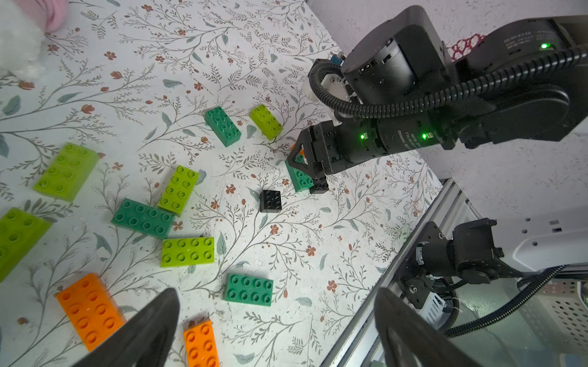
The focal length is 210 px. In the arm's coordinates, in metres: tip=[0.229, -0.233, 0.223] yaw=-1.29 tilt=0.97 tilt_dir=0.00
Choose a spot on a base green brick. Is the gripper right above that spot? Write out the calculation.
Base green brick: pixel (217, 119)
Where the gripper would land: (218, 289)
Offset right in the picture ≈ -0.035 m
Offset up in the picture ≈ 0.250 m
Picture right, in the arm's axes = (cos(yaw), sin(yaw)) = (cos(-1.29), sin(-1.29)) = (0.277, -0.961)
Picture up, in the arm's axes = (-sin(yaw), cos(yaw)) = (0.961, 0.277)
Move = offset right · picture right + offset up · picture up = -0.035 · (0.277, -0.961) + 0.250 · (0.961, 0.277) = (0.231, 0.103) m
Target = tip + move = (0.229, -0.233) + (0.231, 0.103) = (0.460, -0.130) m
Distance to move = √(0.231² + 0.103²) = 0.253 m
Lined up (within 0.02 m)? 0.253 ≥ 0.02, so no
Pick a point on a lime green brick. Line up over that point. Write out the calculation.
Lime green brick: pixel (62, 180)
Where the gripper would land: (218, 289)
Offset right in the picture ≈ -0.199 m
Offset up in the picture ≈ 0.111 m
Picture right, in the arm's axes = (cos(yaw), sin(yaw)) = (cos(-1.29), sin(-1.29)) = (0.277, -0.961)
Picture up, in the arm's axes = (-sin(yaw), cos(yaw)) = (0.961, 0.277)
Move = offset right · picture right + offset up · picture up = -0.199 · (0.277, -0.961) + 0.111 · (0.961, 0.277) = (0.052, 0.222) m
Target = tip + move = (0.229, -0.233) + (0.052, 0.222) = (0.281, -0.011) m
Distance to move = √(0.052² + 0.222²) = 0.228 m
Lined up already (within 0.02 m)? 0.228 ≥ 0.02, so no
